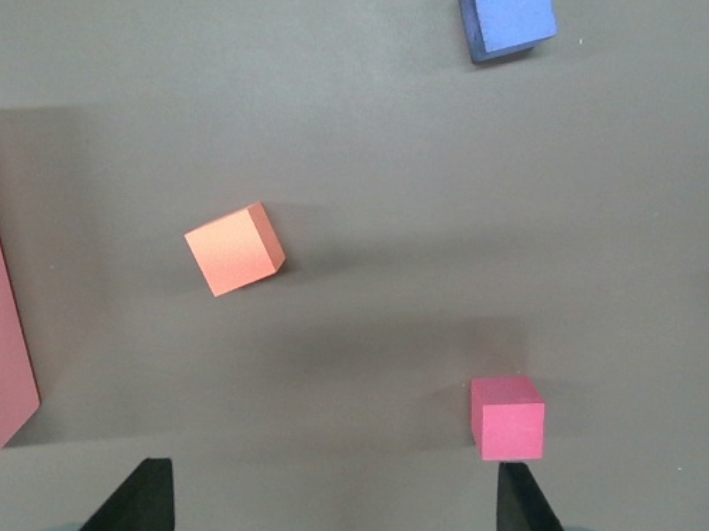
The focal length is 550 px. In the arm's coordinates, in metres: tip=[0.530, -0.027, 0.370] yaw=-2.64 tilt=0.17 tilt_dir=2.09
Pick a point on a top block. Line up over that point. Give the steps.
Top block: at (505, 3)
Going straight down, the gripper lands at: (359, 229)
Gap right in the image ~ 0.119 m
Gap up in the image ~ 0.188 m
Image right, in the arm's axes = (cos(yaw), sin(yaw)) = (cos(-2.64), sin(-2.64)) = (-0.877, -0.481)
Image up, in the arm's axes = (-sin(yaw), cos(yaw)) = (0.481, -0.877)
Move = gap right * image right + gap up * image up = 0.119 * (-0.877, -0.481) + 0.188 * (0.481, -0.877) = (-0.014, -0.222) m
Goal = tip + move = (0.530, -0.027) + (-0.014, -0.222) = (0.516, -0.249) m
Length of the move = sqrt((-0.014)**2 + (-0.222)**2) = 0.222 m
Lined up to begin with (within 0.02 m)? 0.222 >= 0.02, so no
